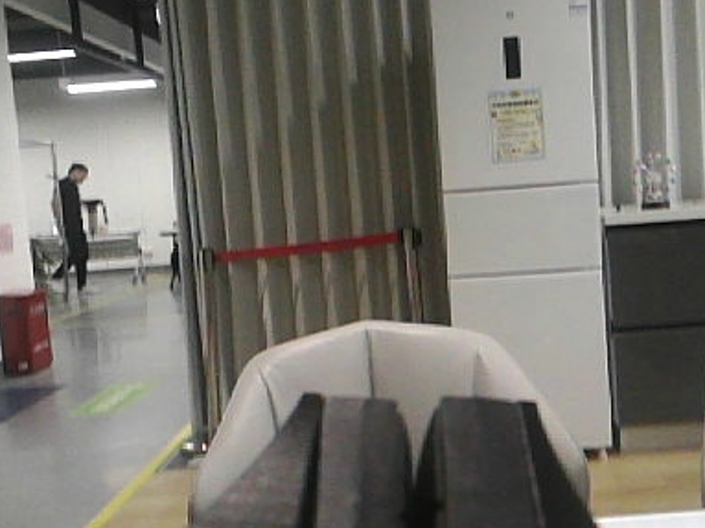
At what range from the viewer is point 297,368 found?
1.23 meters

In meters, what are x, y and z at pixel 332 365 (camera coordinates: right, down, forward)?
(-0.027, 0.139, 1.244)

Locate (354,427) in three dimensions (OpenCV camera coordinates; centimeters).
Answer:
(0.0, 1.9, 10.8)

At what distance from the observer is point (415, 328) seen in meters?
1.28

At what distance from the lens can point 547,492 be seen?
94 millimetres

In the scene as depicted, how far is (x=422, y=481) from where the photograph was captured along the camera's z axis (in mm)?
105

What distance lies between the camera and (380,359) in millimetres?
1254

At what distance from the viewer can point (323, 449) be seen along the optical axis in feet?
0.34

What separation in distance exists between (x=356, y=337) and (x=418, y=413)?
14.3cm

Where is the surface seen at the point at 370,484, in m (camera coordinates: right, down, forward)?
(0.002, 0.024, 0.097)

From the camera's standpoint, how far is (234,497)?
0.09 m

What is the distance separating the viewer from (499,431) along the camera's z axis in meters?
0.10

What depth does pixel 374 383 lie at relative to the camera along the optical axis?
1.25 metres
